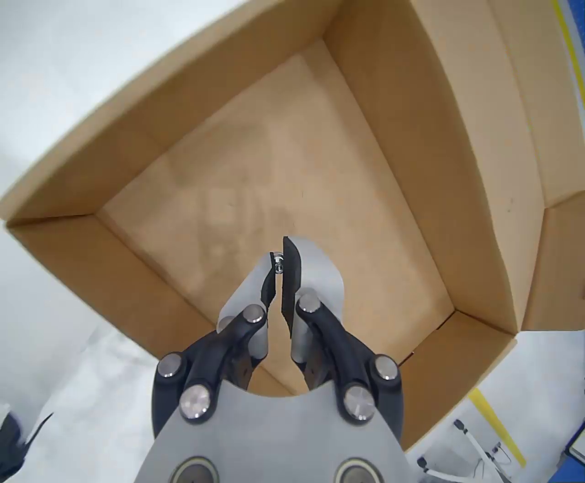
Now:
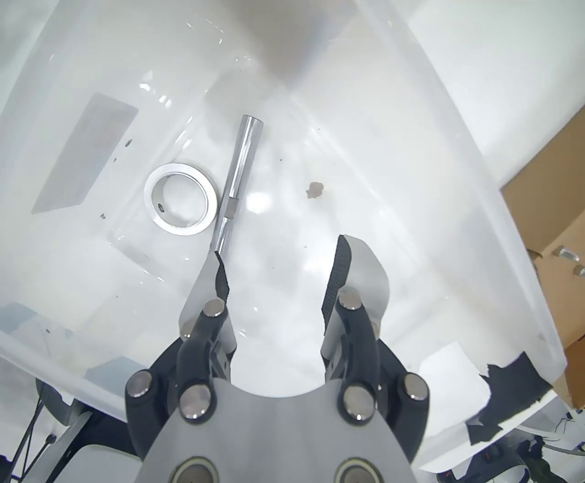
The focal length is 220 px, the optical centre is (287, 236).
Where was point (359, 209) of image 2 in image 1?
out of view
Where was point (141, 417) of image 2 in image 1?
on the gripper
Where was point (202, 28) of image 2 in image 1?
out of view
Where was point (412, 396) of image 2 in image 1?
on the gripper
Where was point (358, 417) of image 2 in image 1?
on the gripper
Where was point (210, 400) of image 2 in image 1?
on the gripper
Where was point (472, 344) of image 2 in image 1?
hidden
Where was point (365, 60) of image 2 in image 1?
out of view
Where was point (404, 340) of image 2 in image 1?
[73, 374]
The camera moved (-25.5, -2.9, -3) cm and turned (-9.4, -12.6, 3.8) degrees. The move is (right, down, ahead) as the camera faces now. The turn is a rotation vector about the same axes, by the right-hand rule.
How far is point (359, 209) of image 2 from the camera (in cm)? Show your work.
Match in image 1: out of view, so can't triangulate
Estimated depth ~ 18.7 cm
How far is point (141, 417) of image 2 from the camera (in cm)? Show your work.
Match in image 1: it moves with the camera, so can't triangulate
Estimated depth ~ 6.1 cm
